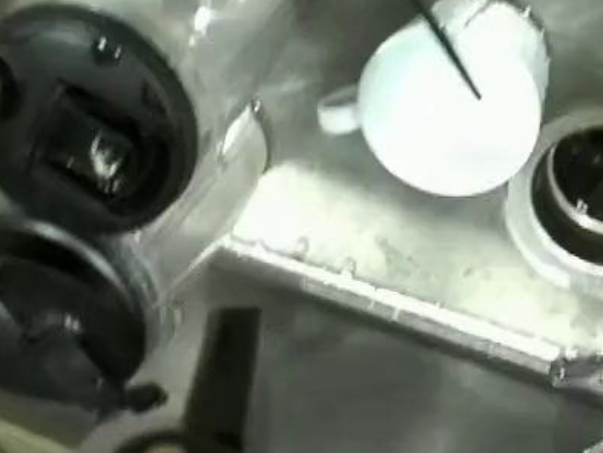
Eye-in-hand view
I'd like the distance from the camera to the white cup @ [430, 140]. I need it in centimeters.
55.4
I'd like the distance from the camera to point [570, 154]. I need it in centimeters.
62.9
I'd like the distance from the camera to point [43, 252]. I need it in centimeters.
49.0
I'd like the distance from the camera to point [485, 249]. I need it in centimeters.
65.3
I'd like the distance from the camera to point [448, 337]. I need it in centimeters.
67.5
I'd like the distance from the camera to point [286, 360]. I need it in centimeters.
65.9
